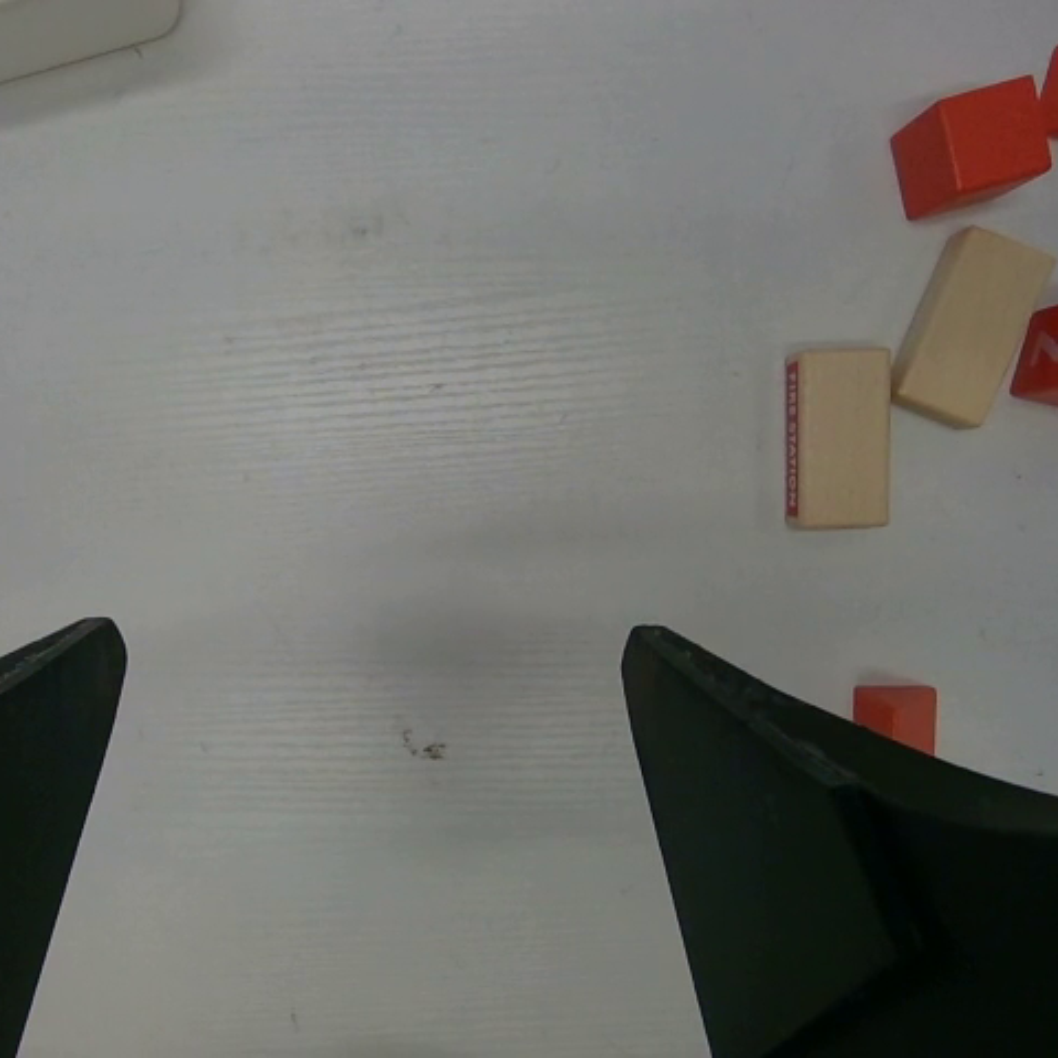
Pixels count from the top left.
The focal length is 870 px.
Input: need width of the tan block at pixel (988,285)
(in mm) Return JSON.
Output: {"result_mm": 33}
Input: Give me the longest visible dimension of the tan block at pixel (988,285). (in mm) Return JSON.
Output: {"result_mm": 60}
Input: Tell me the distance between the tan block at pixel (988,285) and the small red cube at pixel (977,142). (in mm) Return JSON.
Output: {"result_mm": 45}
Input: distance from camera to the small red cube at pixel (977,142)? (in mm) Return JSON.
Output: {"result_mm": 260}
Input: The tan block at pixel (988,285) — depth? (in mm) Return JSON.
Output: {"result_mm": 277}
